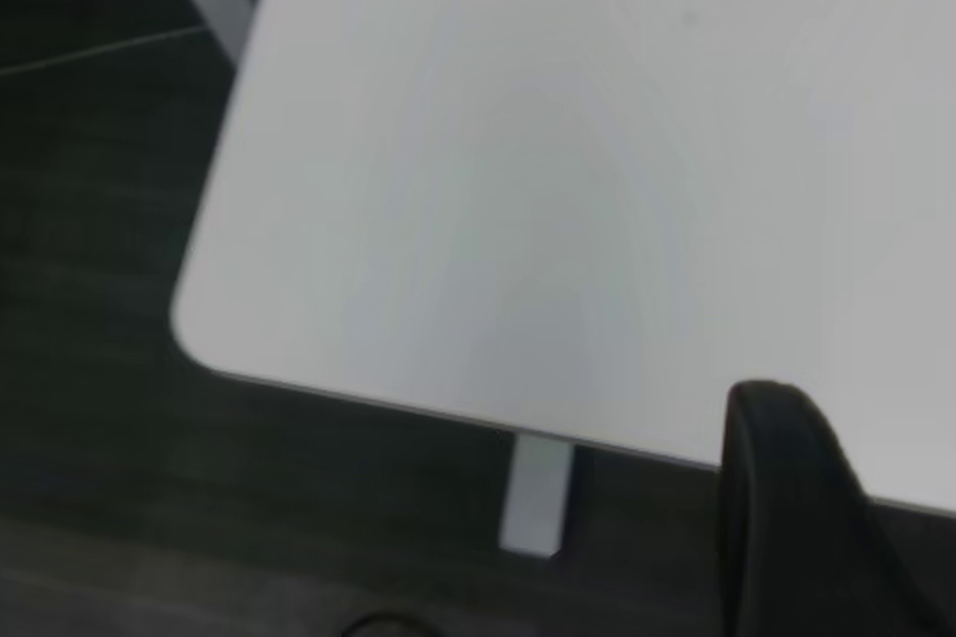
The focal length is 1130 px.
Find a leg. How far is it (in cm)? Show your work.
Pixel: (539, 493)
Edge pixels: (507, 491), (566, 500)
Apparent span = sqrt((566 - 507)^2 + (500 - 491)^2) = 60 px
Physical span: about 7.6 cm
Distance = focal length * physical span / apparent span = 1130 * 7.6 / 60 = 143.1 cm
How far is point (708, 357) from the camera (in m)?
0.513
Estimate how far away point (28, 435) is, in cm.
157.5
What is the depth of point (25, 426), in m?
1.581
